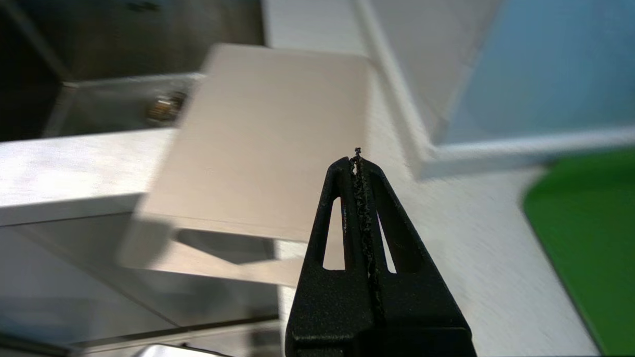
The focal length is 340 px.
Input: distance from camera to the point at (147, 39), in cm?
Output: The point at (147, 39) appears at a camera distance of 73.3cm.
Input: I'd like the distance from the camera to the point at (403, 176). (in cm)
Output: The range from the camera to the point at (403, 176) is 40.9cm.
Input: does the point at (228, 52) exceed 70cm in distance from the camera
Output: No.
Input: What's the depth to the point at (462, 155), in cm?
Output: The camera depth at the point at (462, 155) is 38.2cm.
